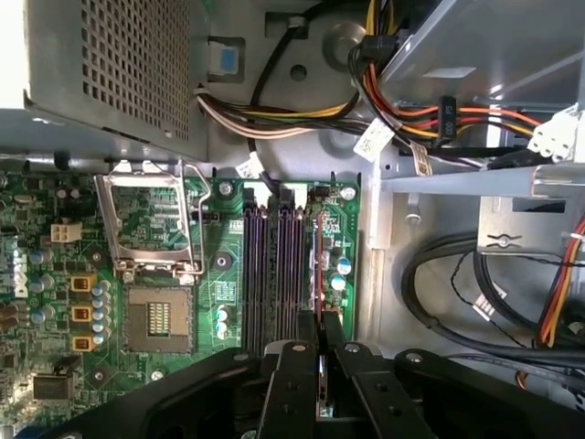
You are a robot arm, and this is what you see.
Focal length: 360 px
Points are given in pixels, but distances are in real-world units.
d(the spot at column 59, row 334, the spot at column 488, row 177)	0.24 m
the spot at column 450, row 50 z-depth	0.13 m
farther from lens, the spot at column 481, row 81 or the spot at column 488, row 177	the spot at column 481, row 81
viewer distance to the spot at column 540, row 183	0.08 m
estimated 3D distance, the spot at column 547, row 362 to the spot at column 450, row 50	0.18 m
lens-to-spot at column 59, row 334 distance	0.22 m
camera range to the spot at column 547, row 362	0.20 m
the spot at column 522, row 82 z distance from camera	0.16 m
